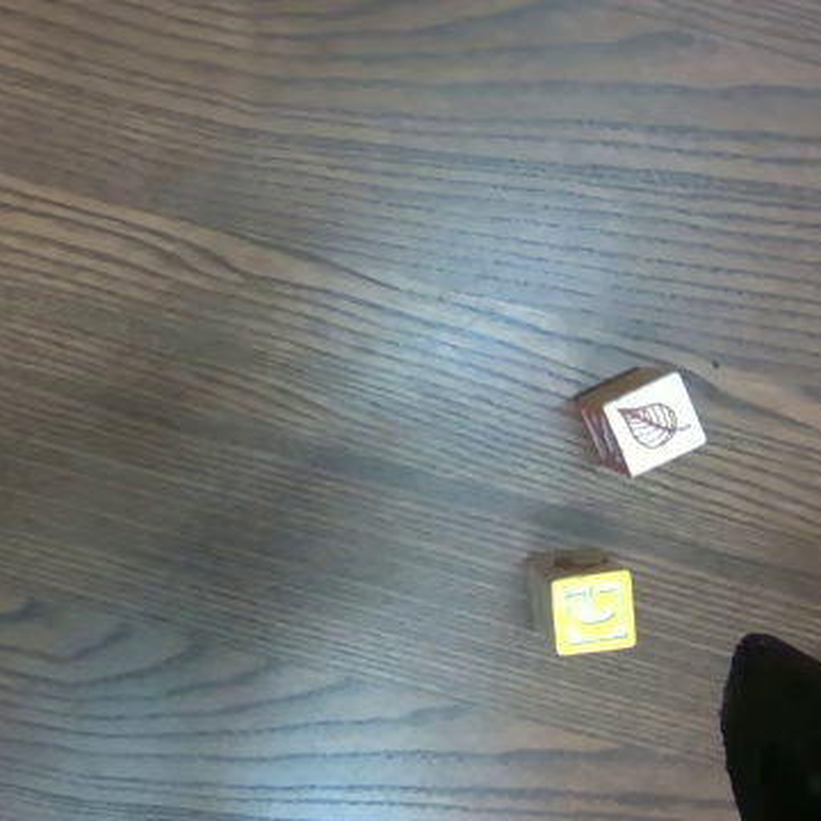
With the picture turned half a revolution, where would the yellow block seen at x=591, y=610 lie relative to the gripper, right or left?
Left

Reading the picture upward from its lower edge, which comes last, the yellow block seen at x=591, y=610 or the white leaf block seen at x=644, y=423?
The white leaf block

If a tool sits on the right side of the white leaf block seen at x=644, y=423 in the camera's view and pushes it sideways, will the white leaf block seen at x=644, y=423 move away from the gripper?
No

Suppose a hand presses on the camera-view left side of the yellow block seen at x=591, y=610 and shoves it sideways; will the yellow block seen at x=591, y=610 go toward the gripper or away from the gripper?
Away from the gripper

